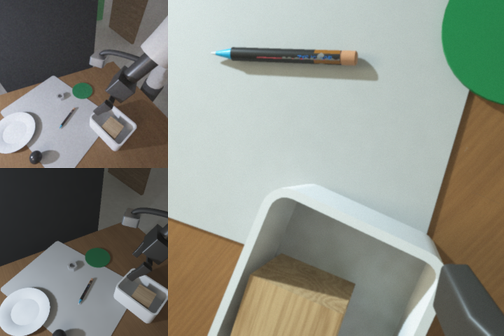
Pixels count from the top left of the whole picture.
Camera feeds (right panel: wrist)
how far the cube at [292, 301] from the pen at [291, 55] around 16.1 centimeters
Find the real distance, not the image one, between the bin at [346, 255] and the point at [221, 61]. around 17.1 centimeters
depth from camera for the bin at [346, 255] around 25.6 centimeters
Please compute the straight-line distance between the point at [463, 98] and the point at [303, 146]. around 11.1 centimeters
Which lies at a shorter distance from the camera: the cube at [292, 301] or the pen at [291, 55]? the cube
